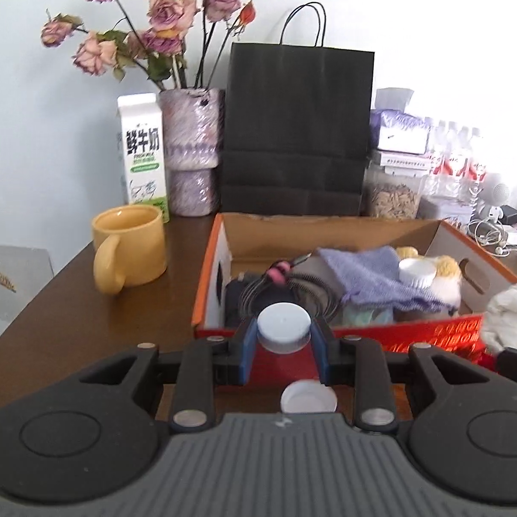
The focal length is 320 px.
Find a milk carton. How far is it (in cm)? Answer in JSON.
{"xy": [140, 139], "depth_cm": 47.2}
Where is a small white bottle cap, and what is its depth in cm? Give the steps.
Location: (283, 322)
Edge pixels: (284, 302), (284, 354)
Size in pixels = 354 - 302 = 52 px
Physical size ~ 2.3 cm
Distance = focal length * physical size / size in pixels = 320 * 2.3 / 52 = 14.2 cm
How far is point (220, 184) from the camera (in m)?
0.599
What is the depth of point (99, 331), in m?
0.285
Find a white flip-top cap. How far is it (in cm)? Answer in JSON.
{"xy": [304, 396], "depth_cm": 22.0}
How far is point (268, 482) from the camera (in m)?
0.042
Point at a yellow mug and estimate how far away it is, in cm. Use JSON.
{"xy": [128, 236], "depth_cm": 33.6}
